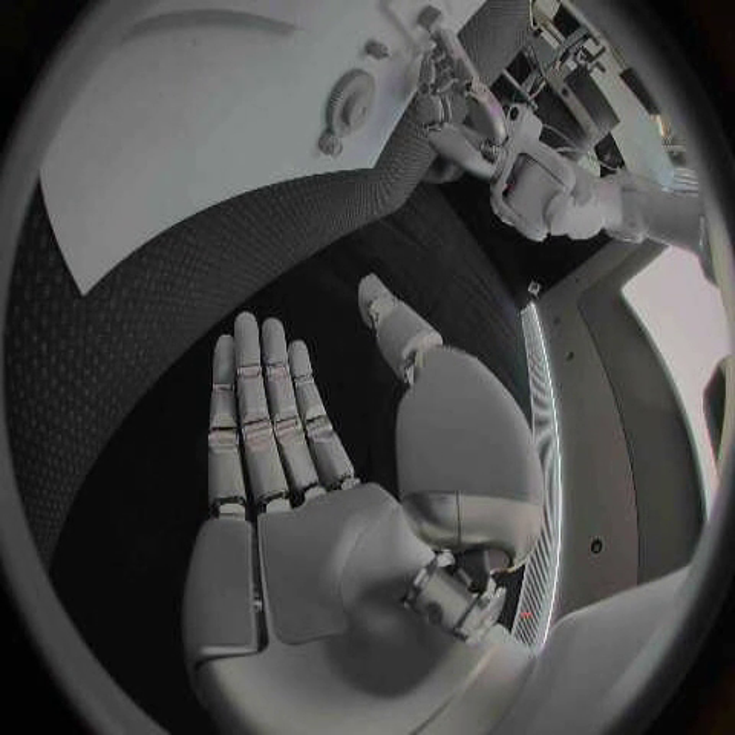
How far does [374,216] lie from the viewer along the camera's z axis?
19.81 inches

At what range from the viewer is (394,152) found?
0.311m

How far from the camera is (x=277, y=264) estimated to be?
283 mm

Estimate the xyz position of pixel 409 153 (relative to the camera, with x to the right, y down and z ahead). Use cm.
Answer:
(10.8, -38.5, 36.3)

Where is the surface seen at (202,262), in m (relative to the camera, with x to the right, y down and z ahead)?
(-0.151, -0.079, 0.151)

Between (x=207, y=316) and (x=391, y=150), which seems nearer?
(x=207, y=316)

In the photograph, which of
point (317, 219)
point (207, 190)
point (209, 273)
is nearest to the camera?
point (207, 190)

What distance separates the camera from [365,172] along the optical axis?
292mm

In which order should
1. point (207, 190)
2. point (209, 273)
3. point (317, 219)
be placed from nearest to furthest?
point (207, 190), point (209, 273), point (317, 219)

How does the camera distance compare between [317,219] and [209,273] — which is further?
[317,219]

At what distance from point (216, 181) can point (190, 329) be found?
14.6 centimetres

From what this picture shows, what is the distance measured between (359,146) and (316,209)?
3.74 inches

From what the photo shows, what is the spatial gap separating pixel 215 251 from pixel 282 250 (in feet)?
0.402

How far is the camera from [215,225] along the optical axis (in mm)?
137

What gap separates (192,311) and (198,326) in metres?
0.029

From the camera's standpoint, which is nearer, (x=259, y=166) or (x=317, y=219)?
(x=259, y=166)

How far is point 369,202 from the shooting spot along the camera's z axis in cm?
42.1

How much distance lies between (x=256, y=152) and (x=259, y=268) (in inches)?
5.80

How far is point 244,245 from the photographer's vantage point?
0.626 ft

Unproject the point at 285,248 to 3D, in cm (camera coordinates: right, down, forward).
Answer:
(-11.3, -13.9, 27.3)

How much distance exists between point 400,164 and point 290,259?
1.033 ft

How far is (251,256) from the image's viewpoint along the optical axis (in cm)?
21.7

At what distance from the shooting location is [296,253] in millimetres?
310
